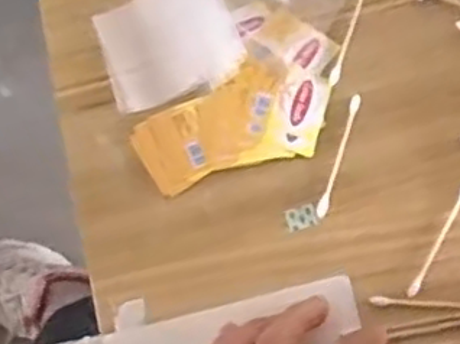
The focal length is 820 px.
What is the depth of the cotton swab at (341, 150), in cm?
46.6
